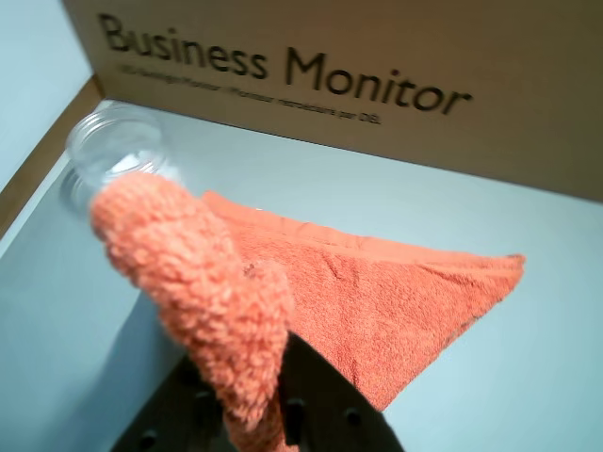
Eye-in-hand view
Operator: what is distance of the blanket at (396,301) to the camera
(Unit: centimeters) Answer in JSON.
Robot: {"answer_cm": 21.2}
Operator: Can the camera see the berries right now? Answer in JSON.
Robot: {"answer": false}
